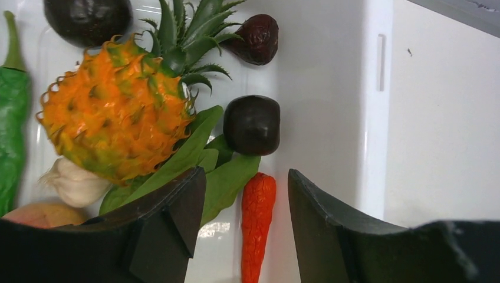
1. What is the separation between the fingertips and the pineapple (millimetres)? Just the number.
94
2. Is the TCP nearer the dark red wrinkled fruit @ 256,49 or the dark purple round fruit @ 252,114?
dark purple round fruit
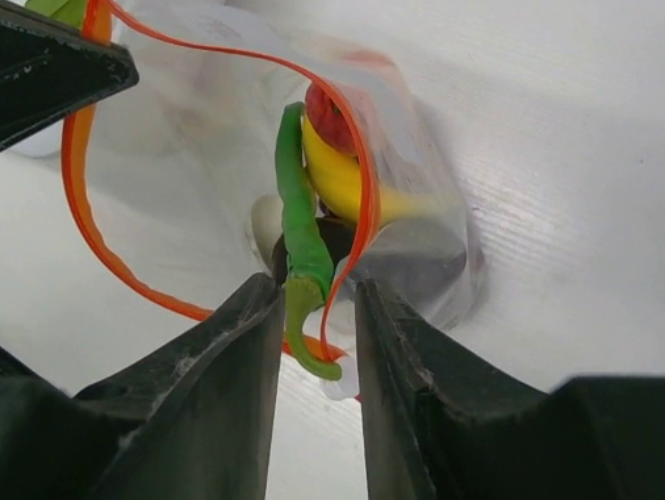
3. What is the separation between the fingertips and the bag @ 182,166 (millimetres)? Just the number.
384
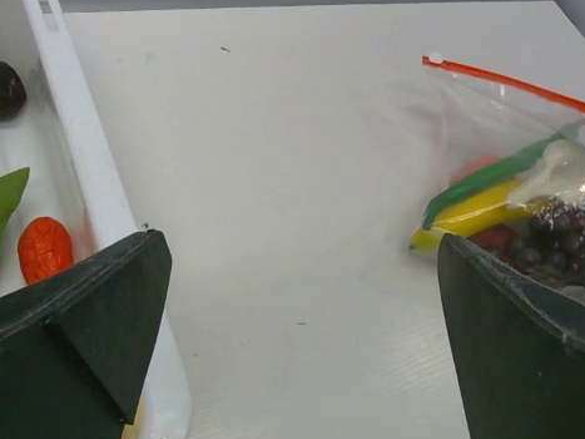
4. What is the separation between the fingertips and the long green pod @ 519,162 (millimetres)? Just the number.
410
